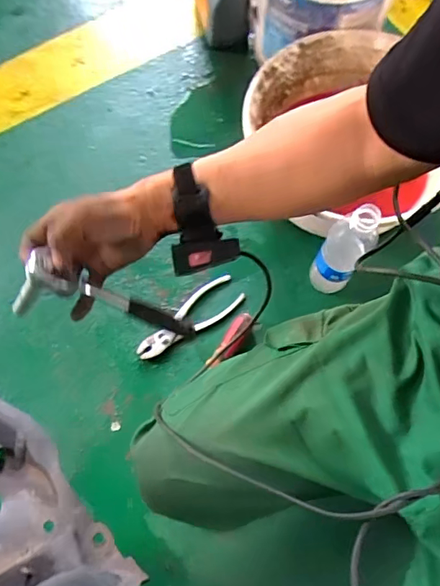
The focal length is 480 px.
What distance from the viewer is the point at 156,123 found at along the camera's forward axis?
3.008ft

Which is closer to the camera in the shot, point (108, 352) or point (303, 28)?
point (108, 352)

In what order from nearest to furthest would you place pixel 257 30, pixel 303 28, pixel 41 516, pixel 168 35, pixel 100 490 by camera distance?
1. pixel 41 516
2. pixel 100 490
3. pixel 303 28
4. pixel 257 30
5. pixel 168 35

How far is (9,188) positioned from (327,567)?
2.635 feet

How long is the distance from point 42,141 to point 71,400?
0.465 m

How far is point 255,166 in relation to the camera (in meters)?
0.439

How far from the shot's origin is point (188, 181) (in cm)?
47.1

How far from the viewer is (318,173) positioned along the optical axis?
44.2cm

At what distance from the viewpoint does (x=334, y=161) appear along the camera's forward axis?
17.01 inches

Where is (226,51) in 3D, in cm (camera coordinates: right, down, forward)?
(1.2, -46.0, 99.4)

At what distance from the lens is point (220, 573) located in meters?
0.630

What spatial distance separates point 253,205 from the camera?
0.470 m

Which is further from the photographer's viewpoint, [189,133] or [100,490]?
[189,133]

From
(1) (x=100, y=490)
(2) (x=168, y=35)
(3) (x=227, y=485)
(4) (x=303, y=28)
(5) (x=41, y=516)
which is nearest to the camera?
(3) (x=227, y=485)

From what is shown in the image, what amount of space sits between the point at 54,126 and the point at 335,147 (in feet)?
2.092

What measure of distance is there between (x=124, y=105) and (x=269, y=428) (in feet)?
2.343

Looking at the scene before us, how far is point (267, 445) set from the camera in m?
0.440

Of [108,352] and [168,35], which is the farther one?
[168,35]

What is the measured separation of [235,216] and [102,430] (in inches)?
16.21

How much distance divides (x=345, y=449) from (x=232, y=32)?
0.906m

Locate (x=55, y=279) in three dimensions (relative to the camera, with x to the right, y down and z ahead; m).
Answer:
(-0.156, -0.012, 0.454)

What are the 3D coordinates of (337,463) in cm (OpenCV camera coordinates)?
(10.9, 15.9, 42.8)

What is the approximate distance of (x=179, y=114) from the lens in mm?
929
